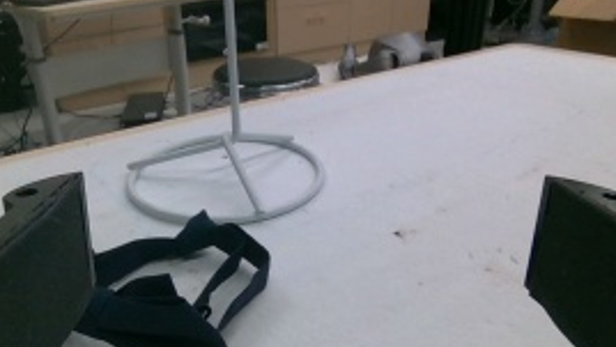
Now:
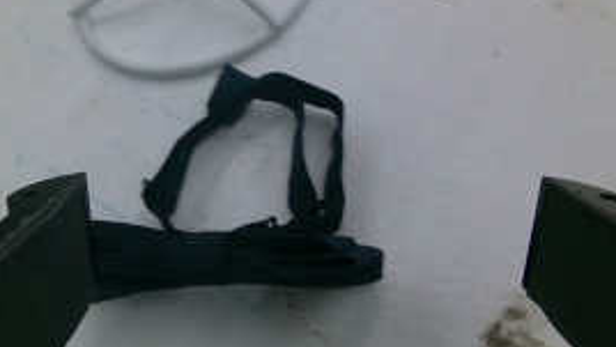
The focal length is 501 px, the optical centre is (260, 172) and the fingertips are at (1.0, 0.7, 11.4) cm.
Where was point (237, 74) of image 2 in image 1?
[205, 218]
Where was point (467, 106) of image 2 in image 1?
[377, 308]
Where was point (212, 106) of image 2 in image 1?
[178, 237]
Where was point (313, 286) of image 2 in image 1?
out of view
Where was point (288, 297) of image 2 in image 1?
out of view
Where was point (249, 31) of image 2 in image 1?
[240, 211]
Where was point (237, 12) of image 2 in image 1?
[240, 201]
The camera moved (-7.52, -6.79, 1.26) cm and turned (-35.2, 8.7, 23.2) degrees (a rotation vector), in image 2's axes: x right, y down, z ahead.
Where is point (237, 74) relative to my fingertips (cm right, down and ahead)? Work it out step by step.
Match in image 1: (205, 218)
Lens distortion: small
Without the rotation = (205, 218) rotated by (35.2, -8.7, -23.2) degrees = (70, -70)
Disparity in x = 70 − 237 = -167 px
Pixels from centre = 70 − 260 = -190 px
Depth = (focal length × move right − pixels from centre × move ahead) ÷ disparity = (501 × (-7.52) − (-190) × 1.26) ÷ (-167) = (-3767.52 − (-239.4)) ÷ (-167) = -3528.12 ÷ (-167) = 21.1 cm
Right of the camera = (x − centre x) × depth ÷ focal length = (237 − 260) × 21.1 ÷ 501 = -1.0 cm
Down from the camera = (y − centre y) × depth ÷ focal length = (74 − 172) × 21.1 ÷ 501 = -4.1 cm
From the fingertips = (right, down, depth) − fingertips = (-1.0, -4.1, 21.1) − (1.0, 0.7, 11.4) = (-2.0, -4.8, 9.7) cm
Between the fingers? no
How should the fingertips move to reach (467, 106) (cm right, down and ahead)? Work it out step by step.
Match in image 1: (377, 308)
Lens distortion: small
Without the rotation = (377, 308) rotated by (35.2, -8.7, -23.2) degrees = (283, -46)
Disparity in x = 283 − 467 = -184 px
Pixels from centre = 283 − 260 = 23 px
Depth = (focal length × move right − pixels from centre × move ahead) ÷ disparity = (501 × (-7.52) − 23 × 1.26) ÷ (-184) = (-3767.52 − 28.98) ÷ (-184) = -3796.5 ÷ (-184) = 20.6 cm
Right of the camera = (x − centre x) × depth ÷ focal length = (467 − 260) × 20.6 ÷ 501 = 8.5 cm
Down from the camera = (y − centre y) × depth ÷ focal length = (106 − 172) × 20.6 ÷ 501 = -2.7 cm
From the fingertips = (right, down, depth) − fingertips = (8.5, -2.7, 20.6) − (1.0, 0.7, 11.4) = (7.5, -3.4, 9.2) cm
Between the fingers? no
